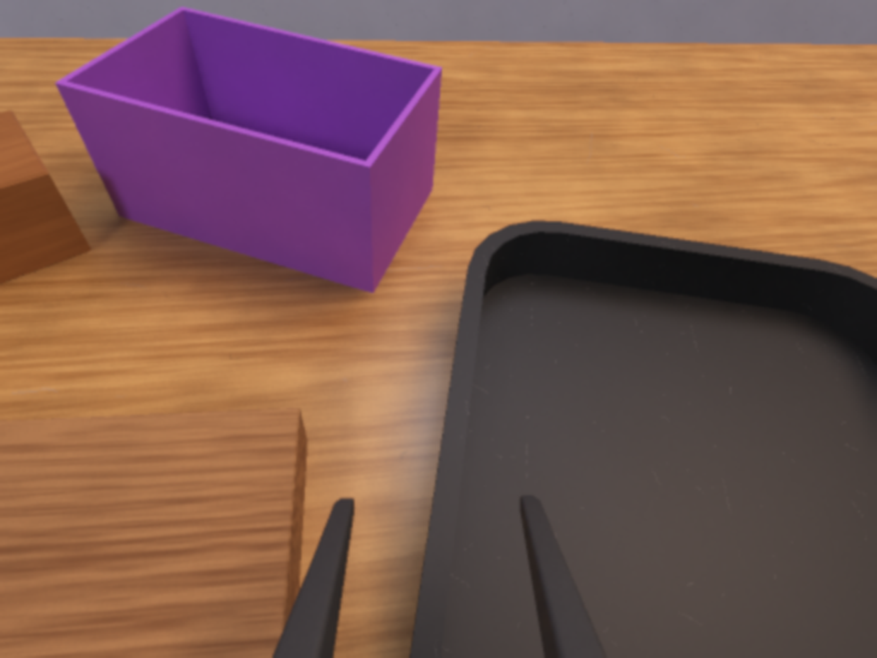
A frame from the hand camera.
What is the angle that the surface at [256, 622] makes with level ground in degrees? about 0°
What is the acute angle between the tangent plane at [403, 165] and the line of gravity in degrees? about 0°
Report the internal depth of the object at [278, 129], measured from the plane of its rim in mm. about 56 millimetres
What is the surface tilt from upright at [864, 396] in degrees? about 90°
